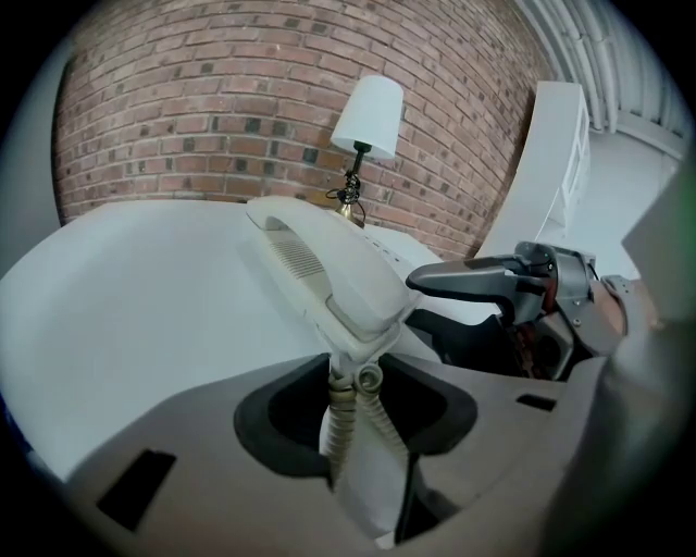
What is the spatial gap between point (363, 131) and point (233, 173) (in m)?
0.372

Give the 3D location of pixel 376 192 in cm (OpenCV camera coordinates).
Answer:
(9.1, -28.7, 52.0)

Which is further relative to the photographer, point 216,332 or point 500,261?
point 216,332

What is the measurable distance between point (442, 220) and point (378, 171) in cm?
38.4

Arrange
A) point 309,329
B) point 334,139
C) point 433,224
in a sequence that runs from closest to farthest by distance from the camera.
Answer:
point 309,329 < point 334,139 < point 433,224

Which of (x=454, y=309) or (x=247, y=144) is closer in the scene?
(x=454, y=309)

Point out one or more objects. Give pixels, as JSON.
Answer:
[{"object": "handset", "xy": [346, 261]}]

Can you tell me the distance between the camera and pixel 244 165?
1.188 ft

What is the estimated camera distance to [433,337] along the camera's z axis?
139mm

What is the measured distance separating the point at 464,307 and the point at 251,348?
1.149 ft

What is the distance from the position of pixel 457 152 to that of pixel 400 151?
26.8cm

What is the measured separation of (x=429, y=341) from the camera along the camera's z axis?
143mm

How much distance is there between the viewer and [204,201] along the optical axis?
36.1 cm

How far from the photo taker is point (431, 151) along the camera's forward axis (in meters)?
0.472

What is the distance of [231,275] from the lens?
18.3cm

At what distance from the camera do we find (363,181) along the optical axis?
19.18 inches

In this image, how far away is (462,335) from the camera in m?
0.132

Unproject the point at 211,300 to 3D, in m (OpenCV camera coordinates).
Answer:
(-0.148, 0.027, 0.144)
